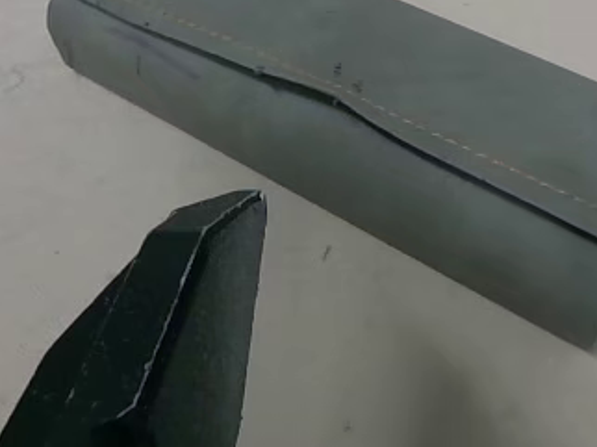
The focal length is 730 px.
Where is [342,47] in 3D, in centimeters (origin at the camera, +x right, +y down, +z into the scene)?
(1.0, -3.9, 16.0)

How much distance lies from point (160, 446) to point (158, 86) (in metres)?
0.12

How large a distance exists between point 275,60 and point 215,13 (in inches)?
0.85

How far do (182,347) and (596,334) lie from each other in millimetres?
100

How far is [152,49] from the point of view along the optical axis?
0.17 meters

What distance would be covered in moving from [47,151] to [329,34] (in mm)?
77

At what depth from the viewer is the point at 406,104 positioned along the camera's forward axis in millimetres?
149

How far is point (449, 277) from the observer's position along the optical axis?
16.3 cm

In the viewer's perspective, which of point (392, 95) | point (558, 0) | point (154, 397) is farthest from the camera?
point (558, 0)

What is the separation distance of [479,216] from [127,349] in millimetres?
88

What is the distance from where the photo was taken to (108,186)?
0.592ft

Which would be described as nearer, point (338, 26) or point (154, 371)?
point (154, 371)

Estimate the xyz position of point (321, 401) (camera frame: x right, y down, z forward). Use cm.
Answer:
(0.5, 3.4, 14.5)

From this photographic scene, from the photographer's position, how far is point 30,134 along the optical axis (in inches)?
7.51

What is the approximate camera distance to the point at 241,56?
0.520ft

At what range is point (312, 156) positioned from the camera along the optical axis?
0.521ft

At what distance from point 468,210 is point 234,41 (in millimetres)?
64

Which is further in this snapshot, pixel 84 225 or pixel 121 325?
pixel 84 225

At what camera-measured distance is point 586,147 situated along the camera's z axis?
5.60 inches

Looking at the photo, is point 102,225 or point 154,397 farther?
point 102,225

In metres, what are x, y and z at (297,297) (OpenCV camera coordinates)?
(0.000, 0.016, 0.161)

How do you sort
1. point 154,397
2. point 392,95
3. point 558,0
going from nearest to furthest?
1. point 154,397
2. point 392,95
3. point 558,0

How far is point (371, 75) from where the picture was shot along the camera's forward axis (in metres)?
0.15
